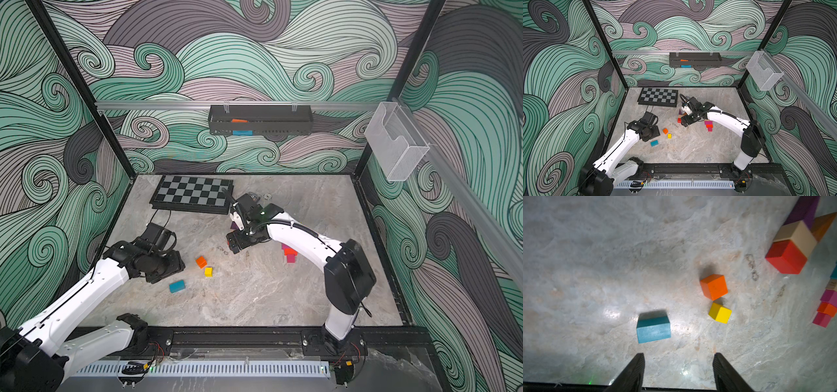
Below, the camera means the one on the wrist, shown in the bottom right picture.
### In gripper coordinates, how is the orange cube near (714, 286) offset from the fingertips, in cm?
5.5 right, 2.4 up, 9.2 forward

### Align with the yellow cube near (720, 313): left or right?
right

### If the hand keeps moving straight where it points, how far until the fingertips are level with the yellow cube near (720, 313), in cm?
9.1

### how far sideways is the teal block near (653, 330) from the tool tip
Give it in cm.
3.7 left

### Tell me the along-axis distance from the gripper's tips to the teal block near (653, 330). Give it in cm.
6.3

